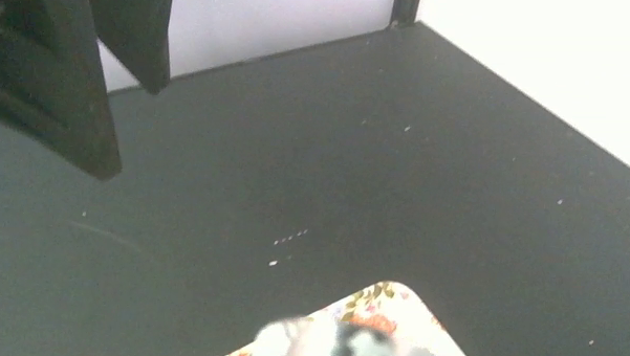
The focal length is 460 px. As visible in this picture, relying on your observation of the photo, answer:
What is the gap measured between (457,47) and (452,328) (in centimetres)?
45.1

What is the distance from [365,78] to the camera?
1.865 ft

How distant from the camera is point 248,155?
1.474 feet

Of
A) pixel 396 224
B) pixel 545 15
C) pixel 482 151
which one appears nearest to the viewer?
pixel 396 224

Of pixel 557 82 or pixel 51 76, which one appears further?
pixel 557 82

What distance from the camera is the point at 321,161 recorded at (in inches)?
17.73

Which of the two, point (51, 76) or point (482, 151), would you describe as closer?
point (51, 76)

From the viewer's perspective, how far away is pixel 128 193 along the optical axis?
40.4 centimetres

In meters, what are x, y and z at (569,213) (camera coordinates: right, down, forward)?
(0.247, 0.034, 0.424)

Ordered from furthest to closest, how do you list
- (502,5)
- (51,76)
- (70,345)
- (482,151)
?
(502,5) → (482,151) → (70,345) → (51,76)

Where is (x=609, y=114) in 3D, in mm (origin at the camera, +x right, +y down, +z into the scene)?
(344, -74, 508)

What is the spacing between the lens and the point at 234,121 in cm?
48.6

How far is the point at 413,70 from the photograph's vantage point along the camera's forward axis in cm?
59.2

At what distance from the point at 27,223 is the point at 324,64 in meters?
0.368

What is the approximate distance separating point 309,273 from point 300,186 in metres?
0.096

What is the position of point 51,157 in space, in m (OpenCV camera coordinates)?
(-0.240, -0.019, 0.428)

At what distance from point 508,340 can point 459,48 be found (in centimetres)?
44.9

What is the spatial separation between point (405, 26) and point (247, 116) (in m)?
0.333

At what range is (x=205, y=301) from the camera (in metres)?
0.334

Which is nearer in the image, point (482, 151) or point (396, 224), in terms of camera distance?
point (396, 224)

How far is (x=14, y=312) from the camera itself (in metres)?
0.318

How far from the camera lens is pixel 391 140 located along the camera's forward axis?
483 mm

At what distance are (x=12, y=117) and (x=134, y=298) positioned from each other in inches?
7.73
